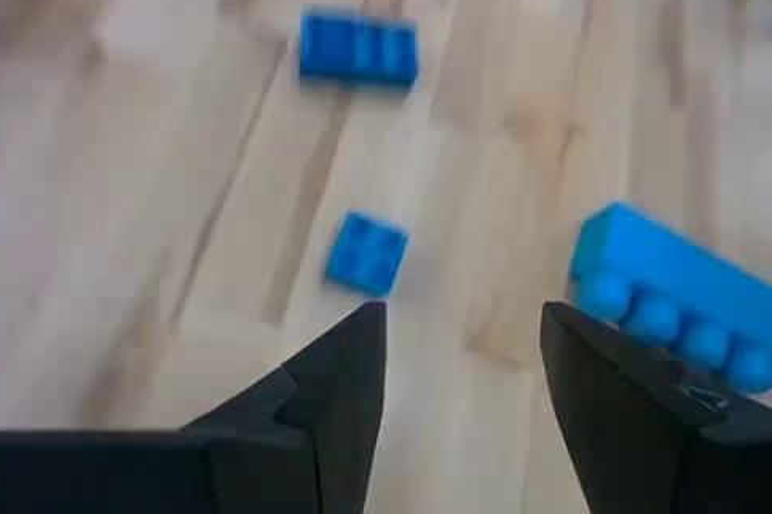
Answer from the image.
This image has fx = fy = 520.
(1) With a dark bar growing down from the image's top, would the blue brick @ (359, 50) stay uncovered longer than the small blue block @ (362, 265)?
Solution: no
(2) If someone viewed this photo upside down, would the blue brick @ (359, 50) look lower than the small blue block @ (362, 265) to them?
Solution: yes
